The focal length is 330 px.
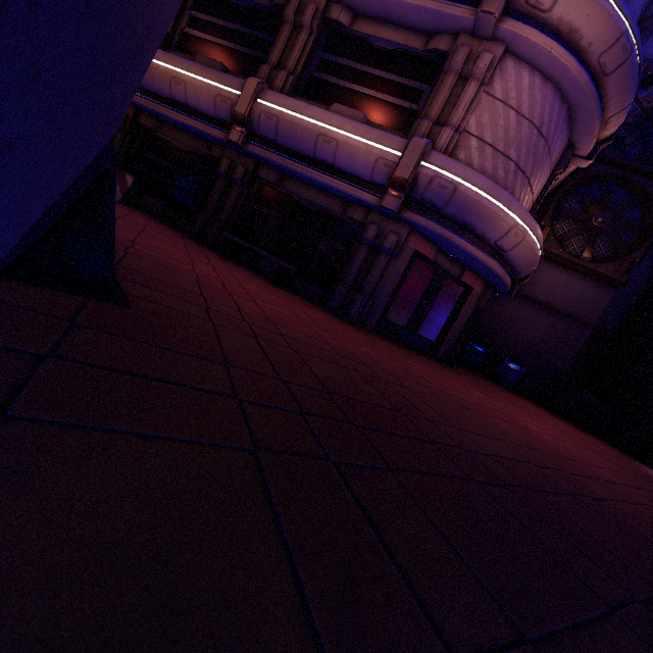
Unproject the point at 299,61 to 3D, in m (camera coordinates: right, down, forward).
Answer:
(-0.78, -7.63, 9.41)

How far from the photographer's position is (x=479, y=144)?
328 inches

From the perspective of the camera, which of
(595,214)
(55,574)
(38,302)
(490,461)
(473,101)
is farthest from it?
(595,214)

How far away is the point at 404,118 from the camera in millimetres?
8945

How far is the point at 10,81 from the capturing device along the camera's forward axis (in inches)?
29.5

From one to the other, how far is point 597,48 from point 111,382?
1152cm

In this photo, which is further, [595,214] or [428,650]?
[595,214]

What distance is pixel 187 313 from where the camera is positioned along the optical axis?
9.45 feet

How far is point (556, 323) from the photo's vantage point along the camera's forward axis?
14805 millimetres

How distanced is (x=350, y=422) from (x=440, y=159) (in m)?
7.41

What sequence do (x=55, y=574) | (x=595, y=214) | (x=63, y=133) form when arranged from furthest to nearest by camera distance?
(x=595, y=214), (x=63, y=133), (x=55, y=574)

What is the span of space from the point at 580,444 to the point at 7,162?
10.1 meters

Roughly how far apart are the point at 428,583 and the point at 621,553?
2.31m

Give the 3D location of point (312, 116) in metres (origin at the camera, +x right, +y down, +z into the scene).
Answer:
(-0.35, -5.35, 8.34)

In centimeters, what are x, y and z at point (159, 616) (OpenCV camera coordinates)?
(-38, 66, 74)

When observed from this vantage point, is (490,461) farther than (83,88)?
Yes

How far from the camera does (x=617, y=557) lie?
233 centimetres

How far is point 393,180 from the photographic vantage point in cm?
778

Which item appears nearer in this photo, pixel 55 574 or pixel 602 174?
pixel 55 574

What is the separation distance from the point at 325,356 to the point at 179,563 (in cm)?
301

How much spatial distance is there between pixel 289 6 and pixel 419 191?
677cm

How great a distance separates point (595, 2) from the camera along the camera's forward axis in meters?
7.02

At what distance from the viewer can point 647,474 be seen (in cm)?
838
